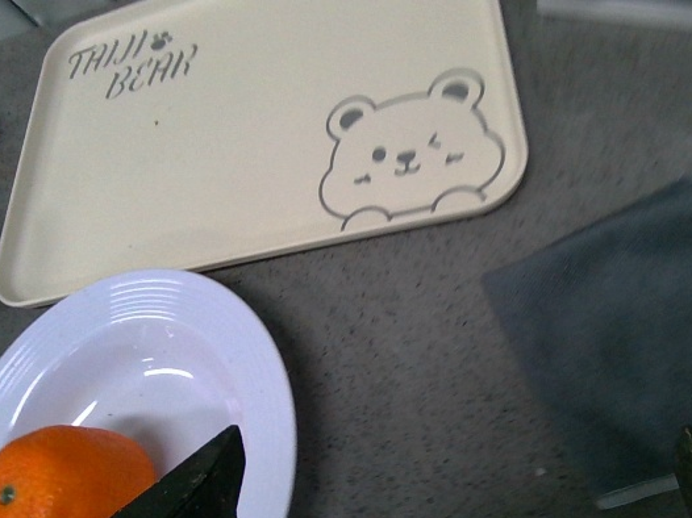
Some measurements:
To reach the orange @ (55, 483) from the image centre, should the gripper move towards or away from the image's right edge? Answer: away from
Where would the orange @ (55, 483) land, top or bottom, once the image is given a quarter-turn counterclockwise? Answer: bottom
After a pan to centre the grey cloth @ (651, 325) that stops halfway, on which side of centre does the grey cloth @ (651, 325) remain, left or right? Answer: right
